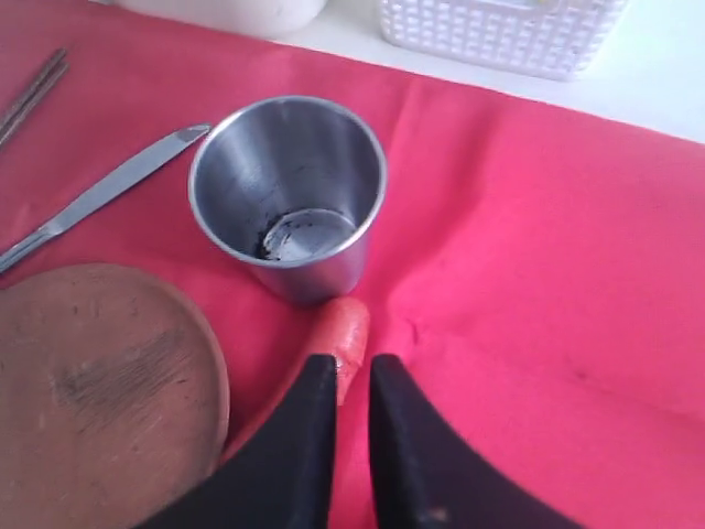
For the TCP to aim directly at the basket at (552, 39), the required in-plane correction is 10.8 cm to the right and 7.4 cm up.
The basket lies ahead of the gripper tips, along the gripper axis, by 20.7 cm.
